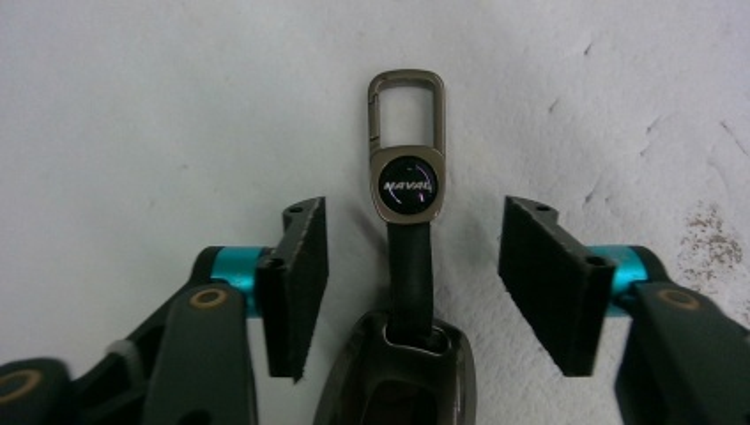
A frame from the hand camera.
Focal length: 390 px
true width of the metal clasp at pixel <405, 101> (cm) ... 2.1
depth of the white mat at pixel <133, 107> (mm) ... 113
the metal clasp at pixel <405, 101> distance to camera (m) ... 0.110
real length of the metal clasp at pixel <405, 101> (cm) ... 4.3
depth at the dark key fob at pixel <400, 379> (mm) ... 92
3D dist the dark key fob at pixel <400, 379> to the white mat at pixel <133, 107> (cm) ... 10.8
